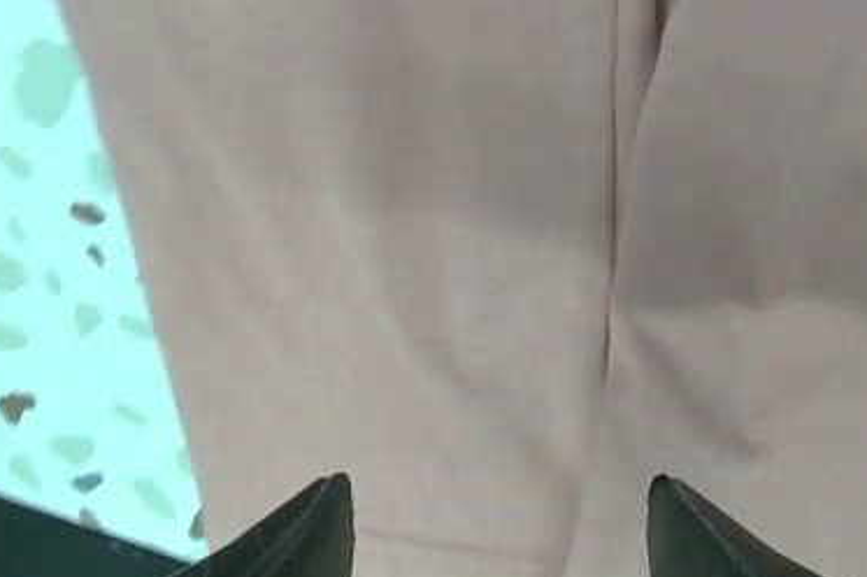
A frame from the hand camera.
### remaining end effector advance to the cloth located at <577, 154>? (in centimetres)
Around 7.5 cm to go.

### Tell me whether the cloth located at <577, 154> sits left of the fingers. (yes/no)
no

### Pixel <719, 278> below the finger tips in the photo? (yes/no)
No.

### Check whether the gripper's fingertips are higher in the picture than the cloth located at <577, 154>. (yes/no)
No.

